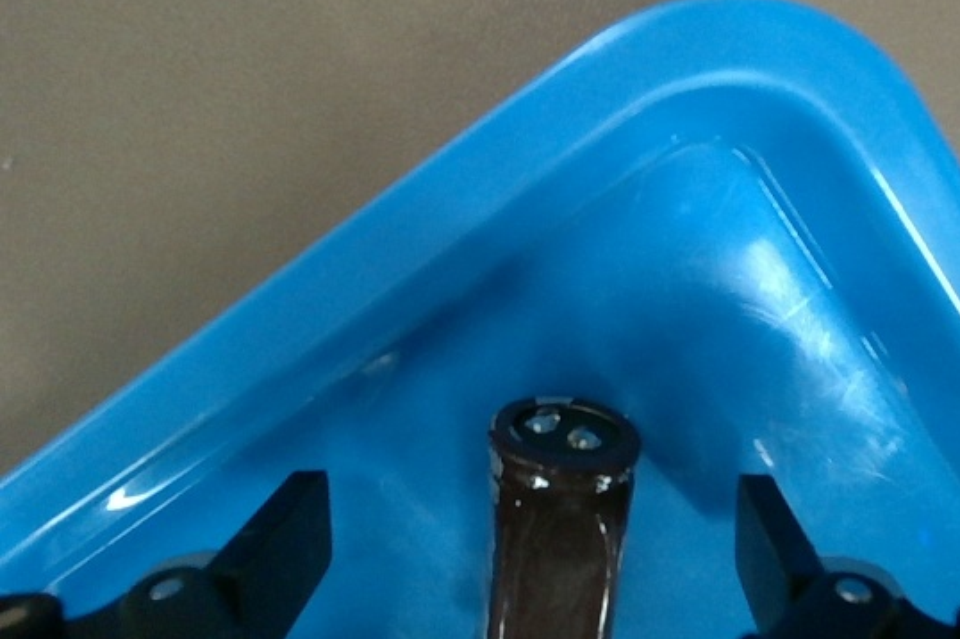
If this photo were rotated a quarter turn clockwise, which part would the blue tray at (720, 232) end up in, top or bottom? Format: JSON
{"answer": "bottom"}
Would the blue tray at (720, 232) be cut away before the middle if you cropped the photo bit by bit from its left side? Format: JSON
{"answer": "no"}
